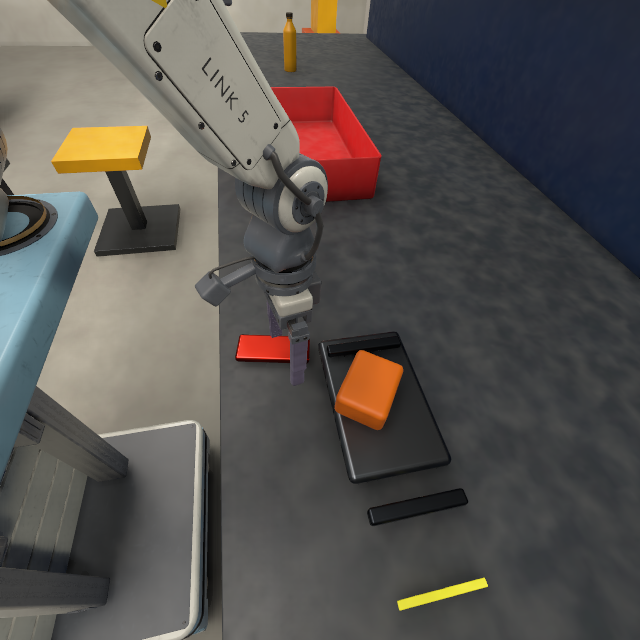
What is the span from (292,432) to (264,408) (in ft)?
0.183

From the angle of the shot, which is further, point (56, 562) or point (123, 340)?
point (123, 340)

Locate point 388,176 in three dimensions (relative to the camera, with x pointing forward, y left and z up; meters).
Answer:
(0.958, -0.196, 0.410)

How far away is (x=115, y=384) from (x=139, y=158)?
1.085 metres

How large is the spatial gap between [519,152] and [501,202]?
23.6cm

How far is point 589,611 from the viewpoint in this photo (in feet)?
1.201

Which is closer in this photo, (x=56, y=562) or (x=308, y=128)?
(x=56, y=562)

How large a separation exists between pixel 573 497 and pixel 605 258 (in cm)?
58.6

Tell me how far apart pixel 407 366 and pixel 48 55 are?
248.22 inches

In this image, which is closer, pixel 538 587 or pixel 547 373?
pixel 538 587

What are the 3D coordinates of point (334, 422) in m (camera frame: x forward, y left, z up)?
(0.489, -0.021, -0.149)

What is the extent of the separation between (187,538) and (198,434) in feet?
0.956

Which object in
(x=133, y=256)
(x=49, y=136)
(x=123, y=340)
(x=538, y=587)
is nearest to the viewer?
(x=538, y=587)

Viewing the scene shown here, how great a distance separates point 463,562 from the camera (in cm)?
38.9

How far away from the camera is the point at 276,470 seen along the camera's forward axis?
44.4cm

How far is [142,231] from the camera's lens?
205.6 cm

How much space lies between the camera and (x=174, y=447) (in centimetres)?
107.6

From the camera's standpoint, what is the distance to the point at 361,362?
46.8 cm

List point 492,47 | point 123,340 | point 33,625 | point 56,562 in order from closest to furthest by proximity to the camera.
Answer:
point 33,625 → point 56,562 → point 492,47 → point 123,340

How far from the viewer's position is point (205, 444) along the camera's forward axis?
45.10 inches

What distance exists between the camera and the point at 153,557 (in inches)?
35.17

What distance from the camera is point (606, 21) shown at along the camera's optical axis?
72.4 cm

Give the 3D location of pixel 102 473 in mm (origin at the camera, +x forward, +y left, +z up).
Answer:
(957, 620, -437)
